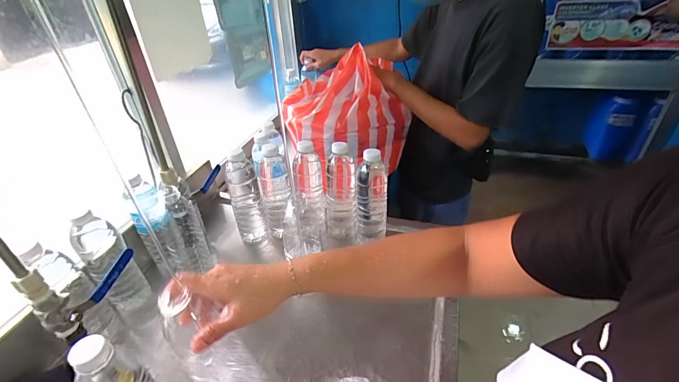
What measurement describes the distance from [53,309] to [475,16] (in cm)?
88.4

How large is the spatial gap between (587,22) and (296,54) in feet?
3.380

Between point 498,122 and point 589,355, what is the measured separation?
0.658 meters

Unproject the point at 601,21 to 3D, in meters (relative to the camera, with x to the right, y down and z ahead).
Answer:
(0.873, -0.565, 1.143)

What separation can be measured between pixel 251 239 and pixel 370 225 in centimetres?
25.5

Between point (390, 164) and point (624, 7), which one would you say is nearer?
point (390, 164)

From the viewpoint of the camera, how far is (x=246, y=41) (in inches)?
40.25

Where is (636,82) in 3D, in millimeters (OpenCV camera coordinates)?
(1058, -387, 1220)

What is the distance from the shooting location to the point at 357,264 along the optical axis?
389mm

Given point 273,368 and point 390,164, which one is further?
point 390,164

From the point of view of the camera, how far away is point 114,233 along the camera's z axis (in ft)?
1.837

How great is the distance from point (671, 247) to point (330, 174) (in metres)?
0.517

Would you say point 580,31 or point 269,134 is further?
point 580,31

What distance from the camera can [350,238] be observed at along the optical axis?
748 mm

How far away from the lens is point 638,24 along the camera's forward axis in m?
1.122

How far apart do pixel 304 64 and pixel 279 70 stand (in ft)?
0.406

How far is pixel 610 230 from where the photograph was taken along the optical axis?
0.248 metres

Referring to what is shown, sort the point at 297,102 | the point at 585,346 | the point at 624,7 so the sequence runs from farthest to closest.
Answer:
the point at 624,7 > the point at 297,102 > the point at 585,346

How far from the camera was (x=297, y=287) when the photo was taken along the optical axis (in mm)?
379

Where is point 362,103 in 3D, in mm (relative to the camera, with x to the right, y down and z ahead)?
(54, -204, 801)

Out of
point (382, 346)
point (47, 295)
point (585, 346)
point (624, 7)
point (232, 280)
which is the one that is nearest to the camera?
point (585, 346)

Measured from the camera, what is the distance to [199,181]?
0.817 m

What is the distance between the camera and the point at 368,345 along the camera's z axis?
21.87 inches
